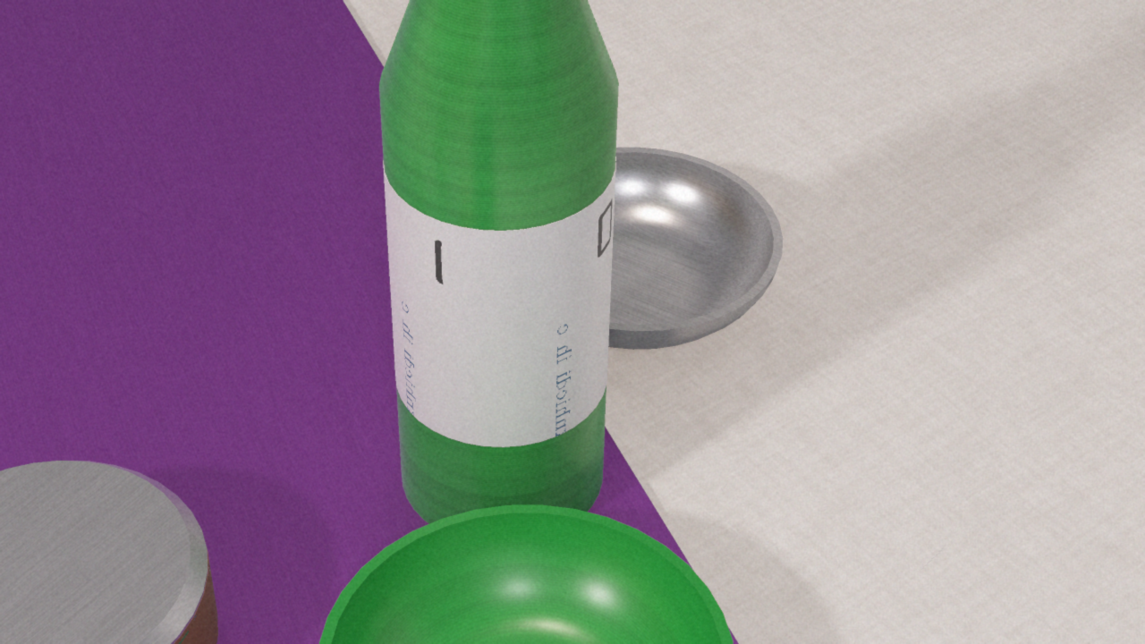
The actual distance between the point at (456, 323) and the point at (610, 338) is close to 10.1 cm.
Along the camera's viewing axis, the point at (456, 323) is 49.7 cm out.
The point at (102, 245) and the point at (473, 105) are 23.8 cm apart.
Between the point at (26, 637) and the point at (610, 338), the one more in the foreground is the point at (26, 637).
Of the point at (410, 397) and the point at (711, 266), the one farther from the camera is the point at (711, 266).
